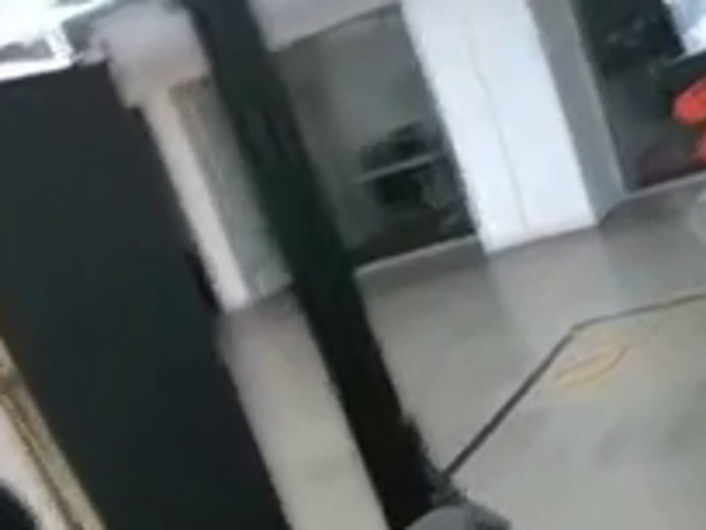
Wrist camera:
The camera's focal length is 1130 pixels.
As for pixel 154,268 and pixel 340,22, the farther away is pixel 340,22.
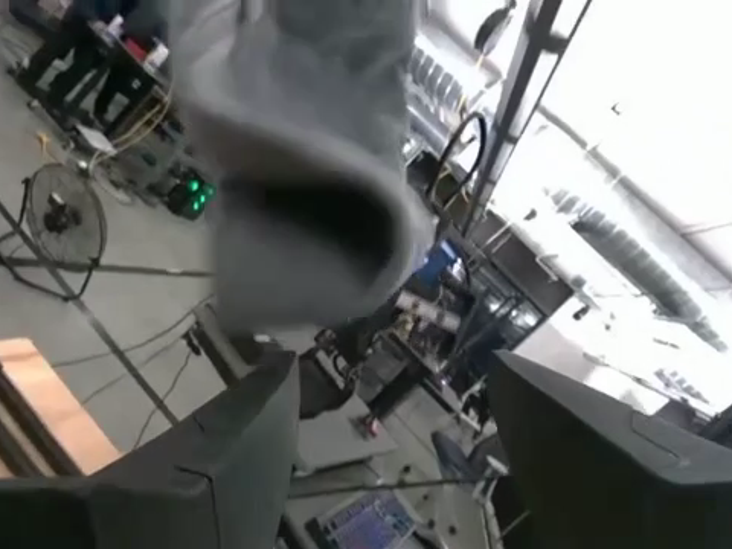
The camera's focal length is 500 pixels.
As for pixel 644,266 and pixel 543,464, the farther away is pixel 644,266.
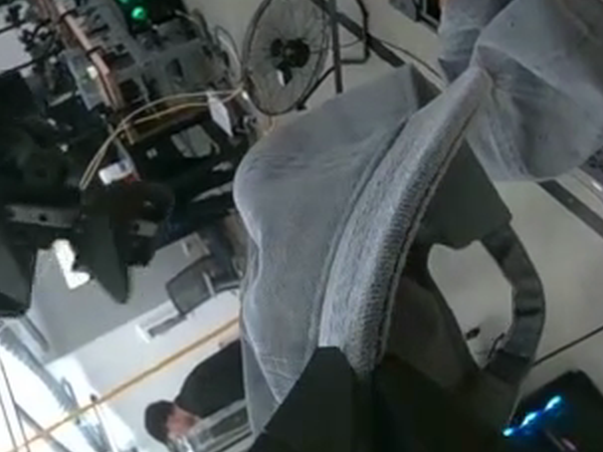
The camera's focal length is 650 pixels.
As for pixel 293,267 and pixel 602,303, the farther away is pixel 602,303.
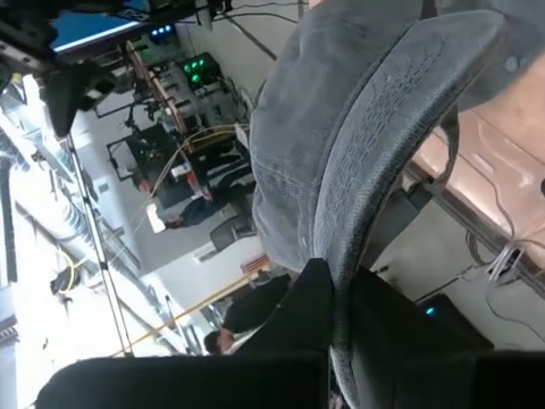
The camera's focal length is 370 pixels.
As for pixel 500,242 and pixel 446,269, the farther away is pixel 446,269.
